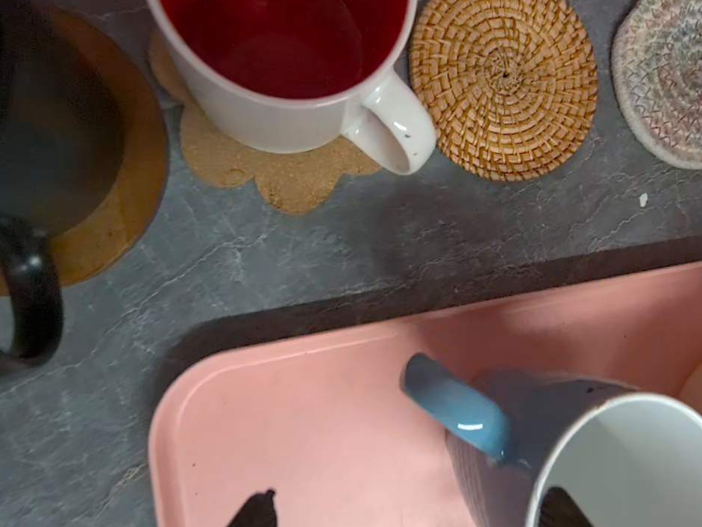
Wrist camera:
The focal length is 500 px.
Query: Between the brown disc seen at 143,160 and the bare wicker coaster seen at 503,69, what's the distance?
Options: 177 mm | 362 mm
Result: 177 mm
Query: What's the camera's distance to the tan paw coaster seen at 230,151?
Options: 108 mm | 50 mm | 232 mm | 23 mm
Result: 232 mm
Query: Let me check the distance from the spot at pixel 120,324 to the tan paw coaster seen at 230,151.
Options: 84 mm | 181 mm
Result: 84 mm
